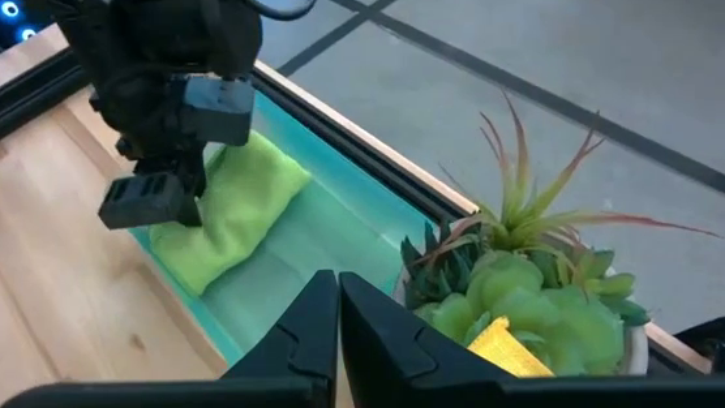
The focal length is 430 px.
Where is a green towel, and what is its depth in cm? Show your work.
Position in the image: (257, 177)
Opposite edges: (171, 272), (280, 151)
Apparent span = √((280 - 171)² + (272 - 151)²) = 163 px
Physical span ≈ 15.7 cm
Depth = focal length · physical span / apparent span = 430 · 15.7 / 163 = 41.4 cm
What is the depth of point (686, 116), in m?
1.465
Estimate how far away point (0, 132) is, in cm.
54.9
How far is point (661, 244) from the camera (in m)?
1.244
